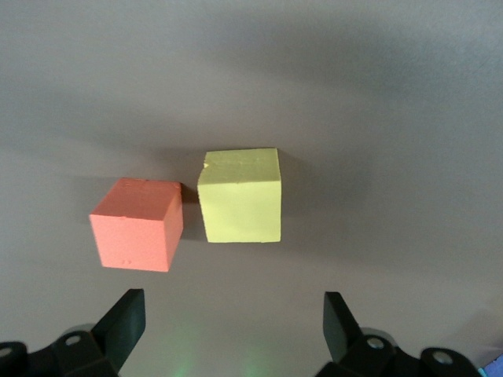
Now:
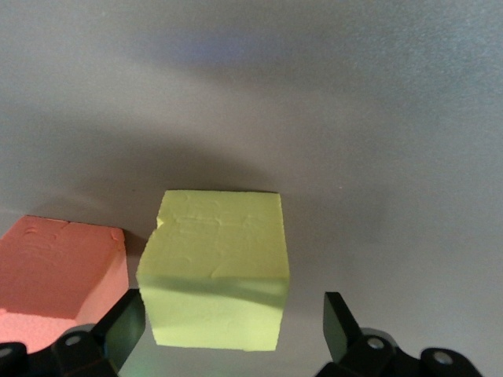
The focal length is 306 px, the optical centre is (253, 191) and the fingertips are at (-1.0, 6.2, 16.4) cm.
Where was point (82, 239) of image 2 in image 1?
[157, 188]
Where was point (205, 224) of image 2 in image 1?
[232, 164]
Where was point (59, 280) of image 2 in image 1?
[149, 205]
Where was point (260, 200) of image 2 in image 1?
[264, 151]
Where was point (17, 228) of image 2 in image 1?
[119, 184]
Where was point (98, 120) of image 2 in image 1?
[168, 110]
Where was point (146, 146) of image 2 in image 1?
[195, 125]
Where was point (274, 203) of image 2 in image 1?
[273, 152]
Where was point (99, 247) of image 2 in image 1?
[167, 190]
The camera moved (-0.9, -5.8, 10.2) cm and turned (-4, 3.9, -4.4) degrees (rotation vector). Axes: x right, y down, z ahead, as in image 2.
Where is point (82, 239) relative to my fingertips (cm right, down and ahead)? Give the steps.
Same point in image 1: (157, 188)
Lens distortion: small
With the camera's turn undone = (157, 188) rotated by (4, -3.9, 4.4) degrees = (135, 158)
Parallax in y = 158 - 239 = -81 px
Pixels from centre = 158 - 191 = -33 px
Depth = (focal length * move down - pixels from centre * move ahead) / parallax = (306 * (-5.8) - (-33) * 10.2) / (-81) = (-1774.8 - (-336.6)) / (-81) = -1438.2 / (-81) = 17.8 cm
Right of the camera = (x - centre x) * depth / focal length = (82 - 253) * 17.8 / 306 = -9.9 cm
Down from the camera = (y - centre y) * depth / focal length = (239 - 191) * 17.8 / 306 = 2.8 cm
Offset = (right, down, depth) - fingertips = (-9.9, 2.8, 17.8) - (-1.0, 6.2, 16.4) = (-8.9, -3.4, 1.4) cm
Is that point where the fingertips would close? no
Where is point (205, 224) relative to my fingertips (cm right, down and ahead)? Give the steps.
Same point in image 1: (232, 164)
Lens distortion: small
With the camera's turn undone = (232, 164) rotated by (4, -3.9, 4.4) degrees = (214, 140)
Parallax in y = 140 - 224 = -84 px
Pixels from centre = 140 - 191 = -51 px
Depth = (focal length * move down - pixels from centre * move ahead) / parallax = (306 * (-5.8) - (-51) * 10.2) / (-84) = (-1774.8 - (-520.2)) / (-84) = -1254.6 / (-84) = 14.9 cm
Right of the camera = (x - centre x) * depth / focal length = (205 - 253) * 14.9 / 306 = -2.3 cm
Down from the camera = (y - centre y) * depth / focal length = (224 - 191) * 14.9 / 306 = 1.6 cm
Offset = (right, down, depth) - fingertips = (-2.3, 1.6, 14.9) - (-1.0, 6.2, 16.4) = (-1.3, -4.6, -1.5) cm
Is that point where the fingertips would close? no
